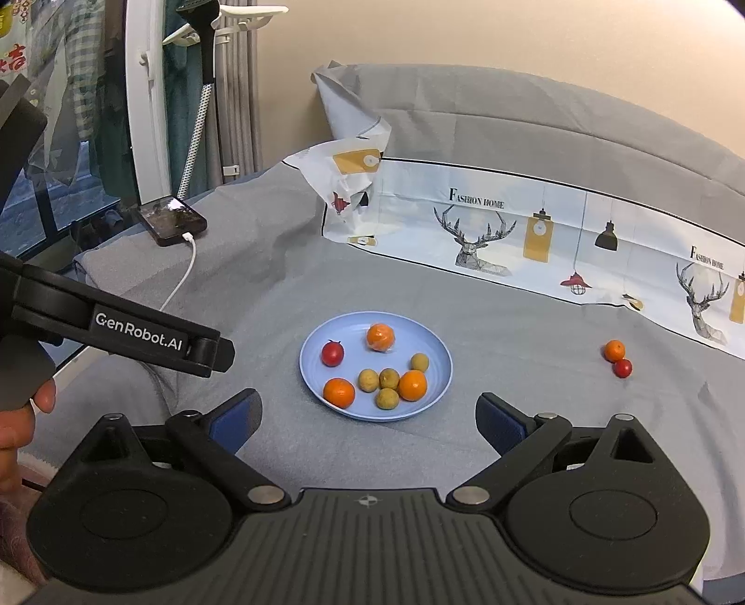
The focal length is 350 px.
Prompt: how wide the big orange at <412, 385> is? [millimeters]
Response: Close to 33 millimeters.

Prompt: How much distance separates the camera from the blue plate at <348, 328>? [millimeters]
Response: It's 502 millimeters away.

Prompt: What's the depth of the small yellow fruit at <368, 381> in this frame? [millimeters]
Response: 408 millimeters.

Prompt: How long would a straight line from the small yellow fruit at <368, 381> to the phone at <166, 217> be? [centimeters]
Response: approx 36.7 centimeters

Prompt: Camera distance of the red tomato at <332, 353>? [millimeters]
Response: Roughly 441 millimeters from the viewpoint.

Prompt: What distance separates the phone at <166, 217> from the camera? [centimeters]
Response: 43.1 centimeters.

